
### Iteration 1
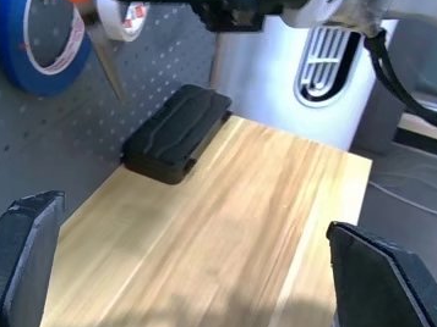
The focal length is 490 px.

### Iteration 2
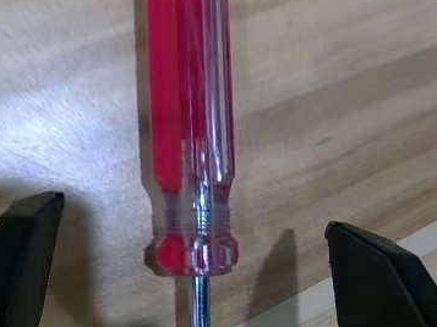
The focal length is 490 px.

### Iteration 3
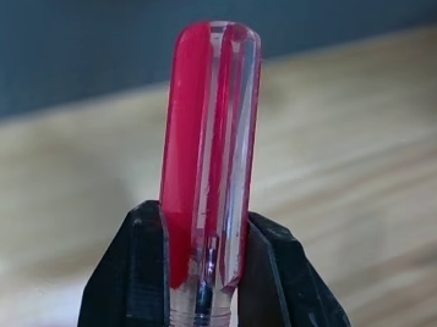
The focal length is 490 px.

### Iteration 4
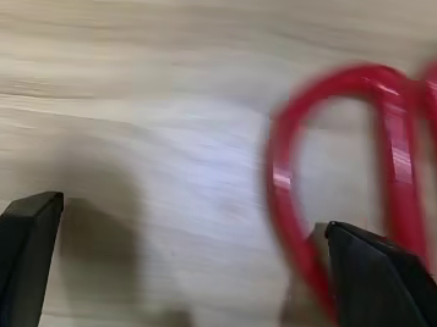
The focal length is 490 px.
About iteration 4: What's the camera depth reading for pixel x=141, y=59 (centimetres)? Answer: 12.6 cm
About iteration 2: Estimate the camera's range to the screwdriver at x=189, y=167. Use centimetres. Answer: 11.6 cm
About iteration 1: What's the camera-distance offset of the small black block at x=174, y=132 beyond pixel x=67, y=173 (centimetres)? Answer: 16.1 cm
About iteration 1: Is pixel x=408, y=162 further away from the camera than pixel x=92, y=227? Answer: Yes
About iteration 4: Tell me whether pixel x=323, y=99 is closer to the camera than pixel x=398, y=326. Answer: No
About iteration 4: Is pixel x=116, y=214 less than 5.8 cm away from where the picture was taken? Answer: No
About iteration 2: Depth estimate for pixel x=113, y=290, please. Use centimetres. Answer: 11.9 cm
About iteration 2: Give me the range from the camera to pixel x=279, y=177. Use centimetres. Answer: 13.8 cm
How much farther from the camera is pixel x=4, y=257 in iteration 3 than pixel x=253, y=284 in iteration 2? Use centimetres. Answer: 15.2 cm
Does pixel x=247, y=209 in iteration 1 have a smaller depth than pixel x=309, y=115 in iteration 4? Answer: No
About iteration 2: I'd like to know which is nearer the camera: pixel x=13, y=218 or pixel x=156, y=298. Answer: Pixel x=13, y=218
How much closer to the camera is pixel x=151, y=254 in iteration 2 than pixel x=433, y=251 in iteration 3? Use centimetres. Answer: 20.5 cm
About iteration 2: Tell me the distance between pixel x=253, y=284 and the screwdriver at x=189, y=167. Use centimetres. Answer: 4.0 cm
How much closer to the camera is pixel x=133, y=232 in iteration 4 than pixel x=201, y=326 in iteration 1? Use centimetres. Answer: 29.4 cm
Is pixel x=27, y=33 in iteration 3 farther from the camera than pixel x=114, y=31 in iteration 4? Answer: Yes
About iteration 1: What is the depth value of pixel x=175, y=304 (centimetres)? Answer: 43.7 cm
